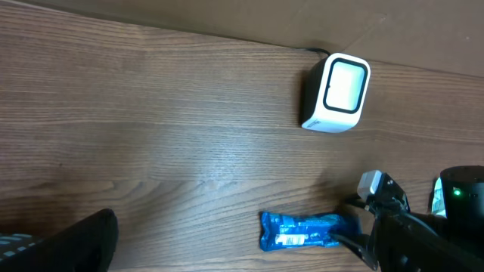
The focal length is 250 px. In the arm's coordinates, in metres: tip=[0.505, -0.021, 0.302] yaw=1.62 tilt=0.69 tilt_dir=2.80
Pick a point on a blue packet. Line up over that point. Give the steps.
Blue packet: at (290, 231)
Going straight down, the gripper lands at: (183, 190)
Offset right in the picture ≈ 0.170 m
Offset up in the picture ≈ -0.065 m
Picture right, in the arm's axes = (cos(yaw), sin(yaw)) = (cos(1.62), sin(1.62)) = (-0.049, 0.999)
Picture up, in the arm's axes = (-sin(yaw), cos(yaw)) = (-0.999, -0.049)
Move = offset right × picture right + offset up × picture up = 0.170 × (-0.049, 0.999) + (-0.065) × (-0.999, -0.049) = (0.057, 0.173) m
Goal = tip + move = (0.505, -0.021) + (0.057, 0.173) = (0.562, 0.152) m
Length of the move = √(0.057² + 0.173²) = 0.182 m
Already lined up (within 0.02 m)? 0.182 ≥ 0.02, so no
